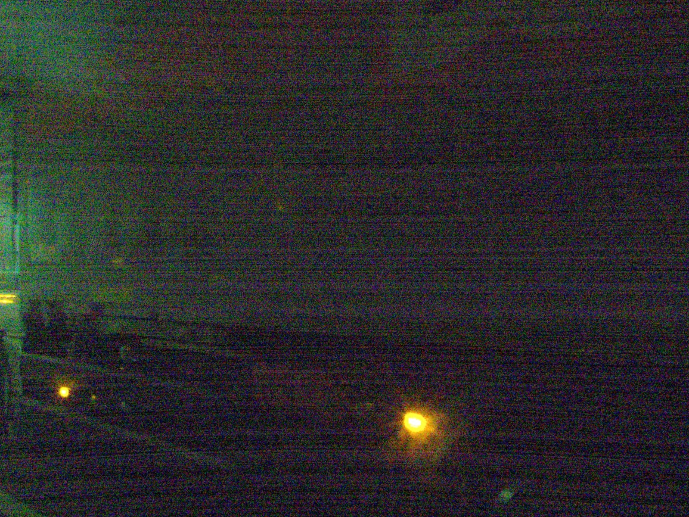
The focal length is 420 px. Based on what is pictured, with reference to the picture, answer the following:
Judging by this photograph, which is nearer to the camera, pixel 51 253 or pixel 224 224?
pixel 224 224

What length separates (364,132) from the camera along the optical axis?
1847 millimetres

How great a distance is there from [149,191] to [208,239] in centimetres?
59

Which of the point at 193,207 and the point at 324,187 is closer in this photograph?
the point at 324,187

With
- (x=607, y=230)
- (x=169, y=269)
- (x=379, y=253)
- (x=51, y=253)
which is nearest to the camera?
(x=607, y=230)

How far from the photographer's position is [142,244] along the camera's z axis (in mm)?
2585

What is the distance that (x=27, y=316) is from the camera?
373cm

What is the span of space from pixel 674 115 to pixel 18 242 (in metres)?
4.12

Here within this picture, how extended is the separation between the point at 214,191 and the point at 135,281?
84 centimetres

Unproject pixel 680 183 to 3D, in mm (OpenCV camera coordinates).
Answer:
(1016, -217, 1351)

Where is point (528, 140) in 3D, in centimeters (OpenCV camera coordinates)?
(63, -39, 150)

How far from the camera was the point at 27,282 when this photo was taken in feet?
10.6

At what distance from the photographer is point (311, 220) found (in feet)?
6.29

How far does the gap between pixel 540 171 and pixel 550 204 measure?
122 millimetres

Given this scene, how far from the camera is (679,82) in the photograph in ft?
4.50

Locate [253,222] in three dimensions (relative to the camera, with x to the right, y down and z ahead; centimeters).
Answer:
(-46, -18, 214)

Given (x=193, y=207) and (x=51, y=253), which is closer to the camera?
(x=193, y=207)

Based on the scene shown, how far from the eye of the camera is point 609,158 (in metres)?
1.32

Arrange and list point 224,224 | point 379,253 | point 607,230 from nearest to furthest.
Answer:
point 607,230, point 379,253, point 224,224

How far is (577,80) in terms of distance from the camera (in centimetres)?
141

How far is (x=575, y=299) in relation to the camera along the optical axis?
1416 mm

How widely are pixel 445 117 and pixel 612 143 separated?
54 centimetres

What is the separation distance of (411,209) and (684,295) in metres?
0.93
